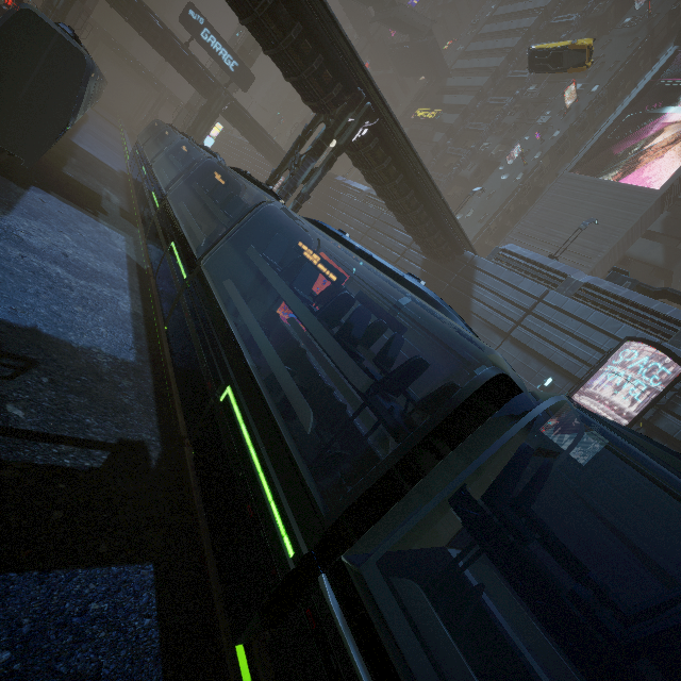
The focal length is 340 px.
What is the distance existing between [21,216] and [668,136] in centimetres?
6843

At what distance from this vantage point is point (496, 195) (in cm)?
4131

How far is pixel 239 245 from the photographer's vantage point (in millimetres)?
9586

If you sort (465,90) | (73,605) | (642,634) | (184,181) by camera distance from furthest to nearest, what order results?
(465,90) > (184,181) > (73,605) > (642,634)

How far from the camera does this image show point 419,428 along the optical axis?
12.7 ft

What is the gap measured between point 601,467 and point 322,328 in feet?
57.2

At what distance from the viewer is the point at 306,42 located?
563 inches

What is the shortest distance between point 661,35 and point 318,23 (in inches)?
1941

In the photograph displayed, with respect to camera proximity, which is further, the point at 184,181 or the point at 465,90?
the point at 465,90

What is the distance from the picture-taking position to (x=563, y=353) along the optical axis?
742 inches

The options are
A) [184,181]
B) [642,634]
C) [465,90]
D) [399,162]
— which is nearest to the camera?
[642,634]

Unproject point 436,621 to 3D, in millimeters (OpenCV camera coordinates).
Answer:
(873, 2552, 3088)

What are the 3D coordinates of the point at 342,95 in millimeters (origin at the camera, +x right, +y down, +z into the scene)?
(75, -11536, 16016)

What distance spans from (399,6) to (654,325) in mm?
52841

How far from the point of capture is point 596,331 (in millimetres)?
18281

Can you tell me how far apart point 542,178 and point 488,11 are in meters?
34.9

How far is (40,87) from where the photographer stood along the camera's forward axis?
12641mm

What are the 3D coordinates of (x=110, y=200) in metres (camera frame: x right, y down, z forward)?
(-14.51, -8.82, 21.45)

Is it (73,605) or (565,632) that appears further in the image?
(73,605)

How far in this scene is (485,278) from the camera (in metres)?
23.6

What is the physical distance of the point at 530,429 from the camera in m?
14.2

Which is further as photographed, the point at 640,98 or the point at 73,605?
the point at 640,98

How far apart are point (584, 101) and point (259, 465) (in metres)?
53.1
